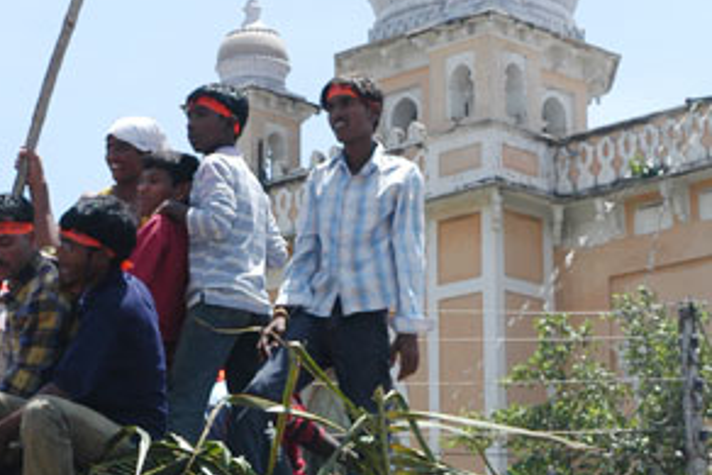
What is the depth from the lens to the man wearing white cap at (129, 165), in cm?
702.7
